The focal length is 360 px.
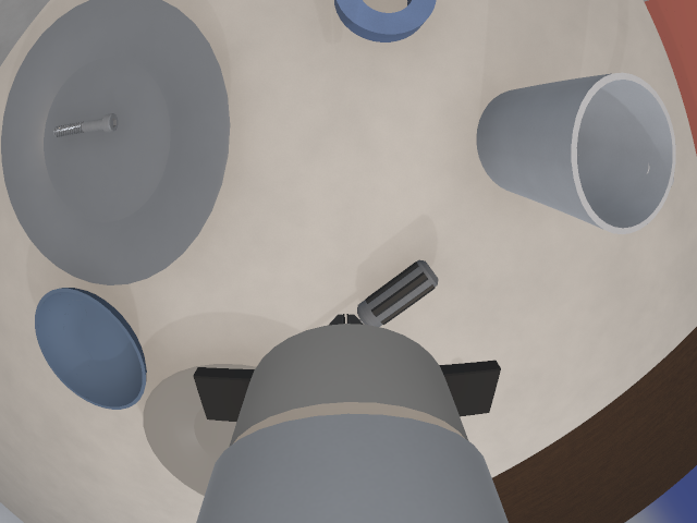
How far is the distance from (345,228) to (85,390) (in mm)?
268

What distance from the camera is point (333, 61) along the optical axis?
0.633 feet

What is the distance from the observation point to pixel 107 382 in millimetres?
254

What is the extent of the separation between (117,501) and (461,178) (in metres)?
0.556

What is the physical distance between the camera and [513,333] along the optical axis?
26.3 centimetres

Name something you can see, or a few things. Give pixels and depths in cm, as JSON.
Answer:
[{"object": "plate", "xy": [127, 171], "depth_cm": 20.4}, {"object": "screwdriver", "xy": [398, 294], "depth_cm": 22.3}, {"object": "bowl", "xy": [90, 348], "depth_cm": 24.9}, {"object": "mug", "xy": [608, 148], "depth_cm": 16.6}]

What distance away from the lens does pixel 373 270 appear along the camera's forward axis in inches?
9.43

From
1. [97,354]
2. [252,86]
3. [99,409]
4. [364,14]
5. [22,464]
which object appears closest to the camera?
[364,14]

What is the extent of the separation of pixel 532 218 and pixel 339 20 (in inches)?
7.27

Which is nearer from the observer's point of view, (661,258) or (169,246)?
(169,246)

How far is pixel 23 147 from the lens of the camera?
18.3cm

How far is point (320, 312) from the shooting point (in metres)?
0.248

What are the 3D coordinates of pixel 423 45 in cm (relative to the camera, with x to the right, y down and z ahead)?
(4.6, -13.3, 19.1)

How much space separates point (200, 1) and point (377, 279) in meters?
0.221

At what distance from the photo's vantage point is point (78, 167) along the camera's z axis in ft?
0.655

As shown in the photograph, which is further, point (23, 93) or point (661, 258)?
point (661, 258)

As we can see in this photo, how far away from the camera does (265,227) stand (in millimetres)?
226

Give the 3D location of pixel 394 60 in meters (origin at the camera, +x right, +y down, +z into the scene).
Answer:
(0.028, -0.122, 0.194)
